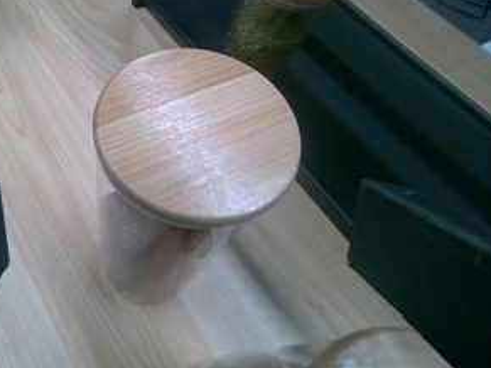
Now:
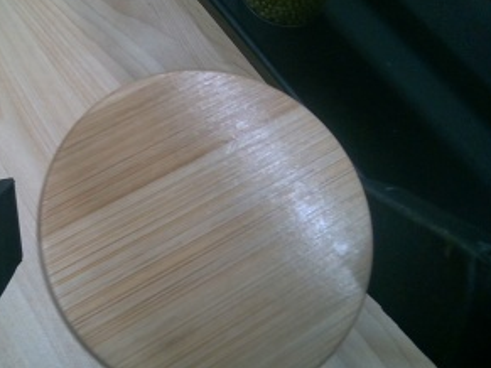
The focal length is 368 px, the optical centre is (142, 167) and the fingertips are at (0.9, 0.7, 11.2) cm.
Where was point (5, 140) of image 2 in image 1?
[26, 152]
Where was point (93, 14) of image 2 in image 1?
[104, 62]
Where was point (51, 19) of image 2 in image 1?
[70, 64]
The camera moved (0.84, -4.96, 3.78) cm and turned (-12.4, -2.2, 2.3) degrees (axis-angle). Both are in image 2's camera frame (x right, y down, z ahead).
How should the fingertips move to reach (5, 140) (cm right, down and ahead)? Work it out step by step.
In image 1: (26, 152)
Lens distortion: small
With the camera's turn undone = (26, 152) rotated by (12.4, 2.2, -2.3) degrees = (36, 75)
Disparity in y = 75 − 140 = -65 px
Pixels from centre = 75 − 167 = -92 px
Depth = (focal length × move down − pixels from centre × move ahead) ÷ disparity = (368 × (-4.96) − (-92) × 3.78) ÷ (-65) = (-1825.28 − (-347.76)) ÷ (-65) = -1477.52 ÷ (-65) = 22.7 cm
Right of the camera = (x − centre x) × depth ÷ focal length = (5 − 142) × 22.7 ÷ 368 = -8.5 cm
Down from the camera = (y − centre y) × depth ÷ focal length = (140 − 167) × 22.7 ÷ 368 = -1.7 cm
Offset = (right, down, depth) − fingertips = (-8.5, -1.7, 22.7) − (0.9, 0.7, 11.2) = (-9.4, -2.4, 11.5) cm
Between the fingers? no
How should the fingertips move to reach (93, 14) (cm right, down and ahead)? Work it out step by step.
In image 1: (104, 62)
Lens distortion: small
With the camera's turn undone = (104, 62) rotated by (12.4, 2.2, -2.3) degrees = (109, -29)
Disparity in y = -29 − 14 = -43 px
Pixels from centre = -29 − 167 = -196 px
Depth = (focal length × move down − pixels from centre × move ahead) ÷ disparity = (368 × (-4.96) − (-196) × 3.78) ÷ (-43) = (-1825.28 − (-740.88)) ÷ (-43) = -1084.4 ÷ (-43) = 25.2 cm
Right of the camera = (x − centre x) × depth ÷ focal length = (93 − 142) × 25.2 ÷ 368 = -3.4 cm
Down from the camera = (y − centre y) × depth ÷ focal length = (14 − 167) × 25.2 ÷ 368 = -10.5 cm
Offset = (right, down, depth) − fingertips = (-3.4, -10.5, 25.2) − (0.9, 0.7, 11.2) = (-4.3, -11.2, 14.0) cm
Between the fingers? no
